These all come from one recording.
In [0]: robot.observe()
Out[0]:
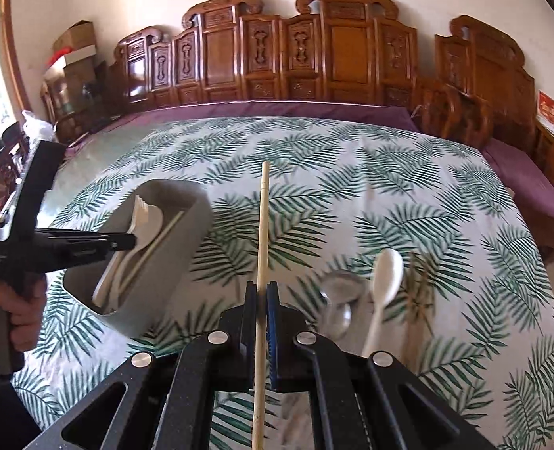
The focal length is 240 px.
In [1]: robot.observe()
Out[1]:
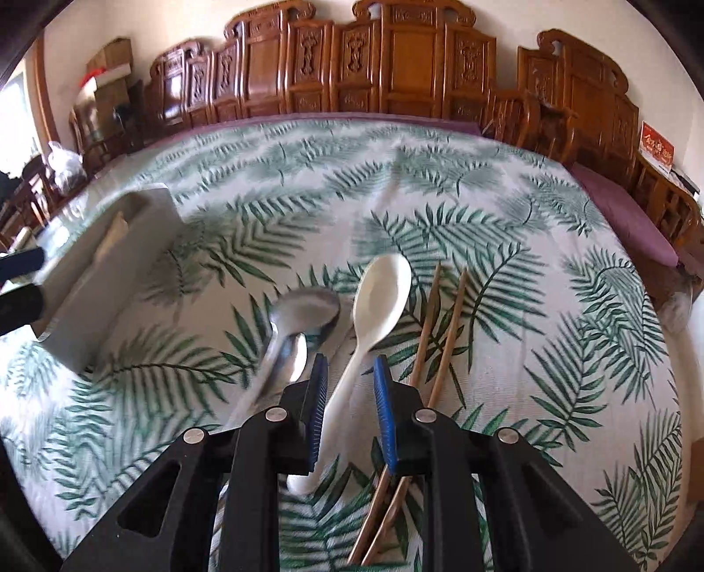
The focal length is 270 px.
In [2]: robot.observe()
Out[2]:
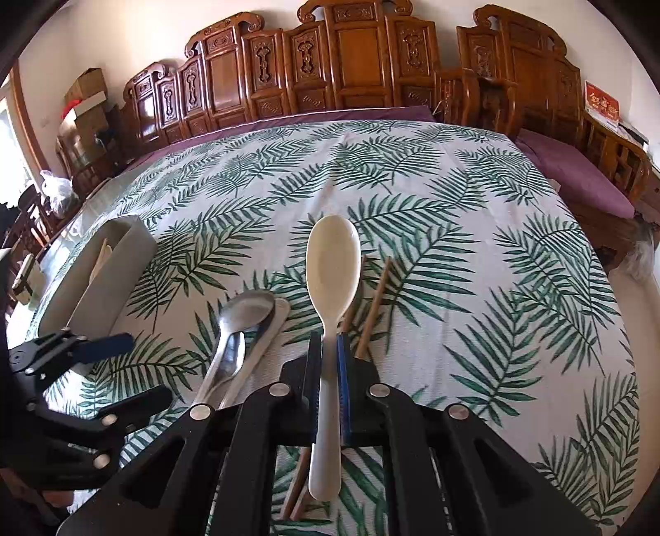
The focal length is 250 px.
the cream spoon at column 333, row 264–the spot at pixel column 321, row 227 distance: 0.024 meters
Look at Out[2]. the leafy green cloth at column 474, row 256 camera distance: 0.201 meters
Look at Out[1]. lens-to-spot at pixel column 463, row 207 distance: 0.259 meters
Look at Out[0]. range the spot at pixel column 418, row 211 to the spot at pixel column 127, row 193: 0.508 meters
